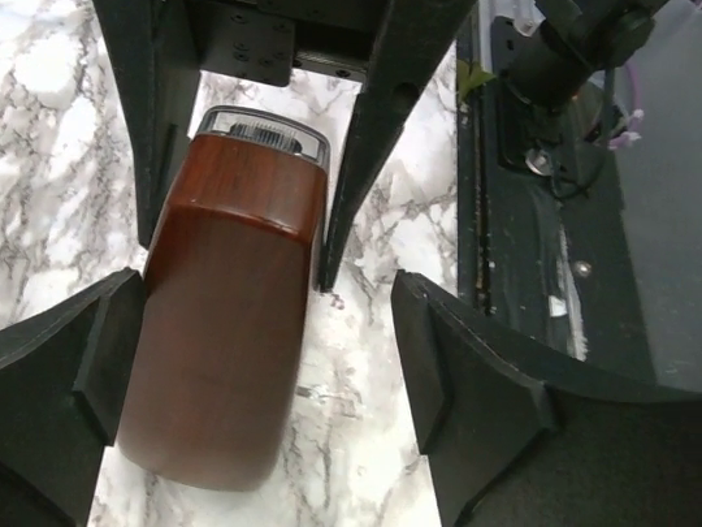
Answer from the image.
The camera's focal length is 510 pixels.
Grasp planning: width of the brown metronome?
~46 mm

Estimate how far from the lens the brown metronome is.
~133 mm

